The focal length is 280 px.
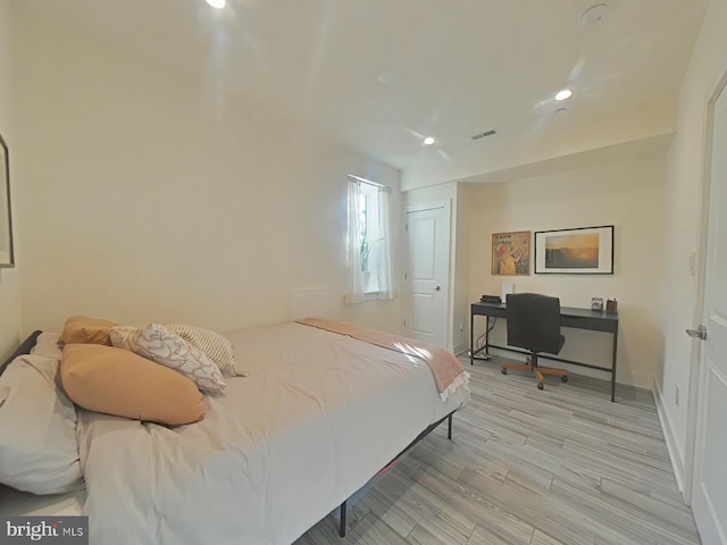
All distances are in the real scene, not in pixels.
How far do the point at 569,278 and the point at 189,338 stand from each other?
3.82 m

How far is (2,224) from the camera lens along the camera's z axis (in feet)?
4.09

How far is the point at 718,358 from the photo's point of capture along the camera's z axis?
1192mm

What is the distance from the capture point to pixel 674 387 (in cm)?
197

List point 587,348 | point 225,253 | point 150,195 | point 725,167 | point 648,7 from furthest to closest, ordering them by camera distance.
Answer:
point 587,348 → point 225,253 → point 150,195 → point 648,7 → point 725,167

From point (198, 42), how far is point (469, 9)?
1731 millimetres

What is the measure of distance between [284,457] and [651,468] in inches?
91.0

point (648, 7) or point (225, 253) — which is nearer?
point (648, 7)

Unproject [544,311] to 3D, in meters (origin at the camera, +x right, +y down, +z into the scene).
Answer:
(1.86, 0.40, 2.88)

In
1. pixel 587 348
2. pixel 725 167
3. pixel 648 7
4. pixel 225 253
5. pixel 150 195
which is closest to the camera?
pixel 725 167

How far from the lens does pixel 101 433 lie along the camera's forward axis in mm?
848

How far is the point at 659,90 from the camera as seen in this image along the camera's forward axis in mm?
2205

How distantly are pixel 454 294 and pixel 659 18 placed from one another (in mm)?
2882

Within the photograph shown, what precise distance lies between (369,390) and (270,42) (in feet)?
7.32

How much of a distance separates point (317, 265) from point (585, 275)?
3.06 metres

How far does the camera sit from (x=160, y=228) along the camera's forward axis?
2127mm

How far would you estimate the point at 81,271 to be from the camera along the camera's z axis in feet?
5.99

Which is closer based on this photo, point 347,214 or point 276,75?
point 276,75

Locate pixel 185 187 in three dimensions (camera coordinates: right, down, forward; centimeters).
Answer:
(-142, -68, 224)

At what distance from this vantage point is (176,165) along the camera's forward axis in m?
2.19

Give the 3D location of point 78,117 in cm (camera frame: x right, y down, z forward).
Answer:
(-183, -100, 181)

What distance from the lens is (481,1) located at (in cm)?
152

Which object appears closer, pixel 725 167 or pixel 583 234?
pixel 725 167
